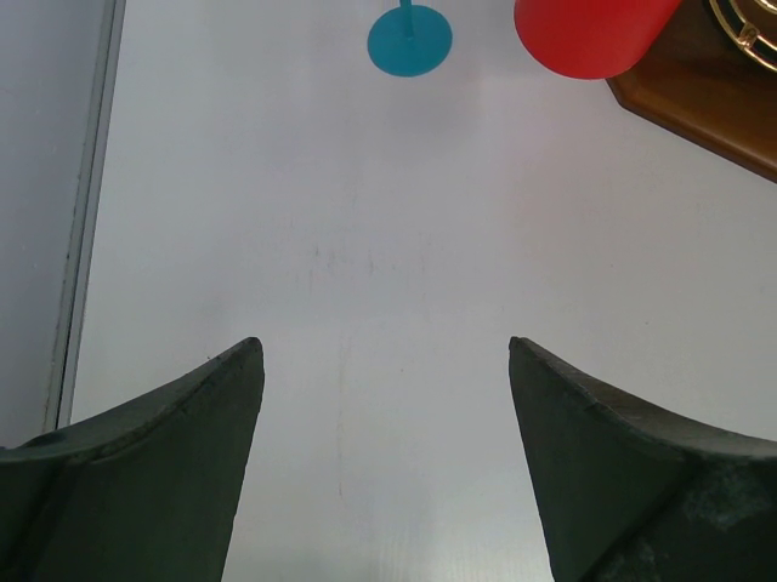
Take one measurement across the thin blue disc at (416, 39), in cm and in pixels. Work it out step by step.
True span ~ 7.5 cm
Endpoints: (367, 47), (451, 34)
Span in the image = sqrt((451 - 367)**2 + (47 - 34)**2) = 85 px
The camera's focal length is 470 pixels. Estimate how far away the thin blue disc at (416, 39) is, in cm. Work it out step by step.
Distance from the camera = focal length * true span / span in the image = 470 * 7.5 / 85 = 41.5 cm
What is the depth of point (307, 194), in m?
0.397
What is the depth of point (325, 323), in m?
0.370
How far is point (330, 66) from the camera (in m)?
0.424
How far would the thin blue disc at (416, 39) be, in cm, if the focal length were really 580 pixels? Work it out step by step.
Distance from the camera = focal length * true span / span in the image = 580 * 7.5 / 85 = 51.2 cm
